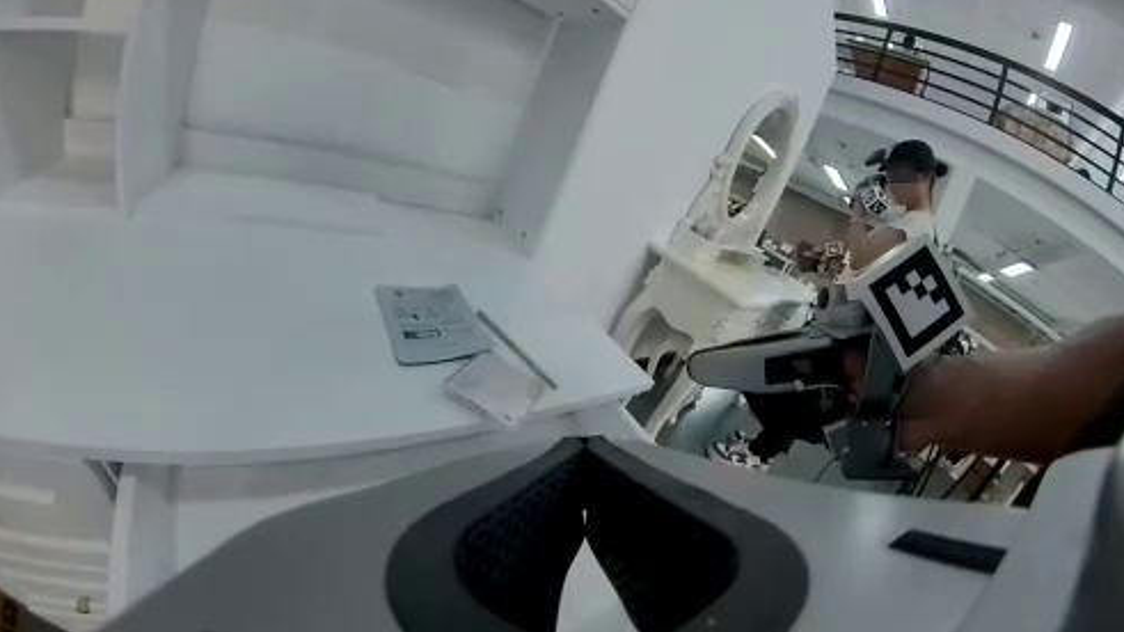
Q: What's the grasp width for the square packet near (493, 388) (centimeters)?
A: About 8.0 centimeters
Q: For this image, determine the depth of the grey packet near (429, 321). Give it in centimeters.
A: About 39.4 centimeters
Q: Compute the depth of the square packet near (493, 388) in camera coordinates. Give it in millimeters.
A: About 332 millimeters
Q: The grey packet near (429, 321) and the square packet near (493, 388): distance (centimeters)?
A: About 12.6 centimeters
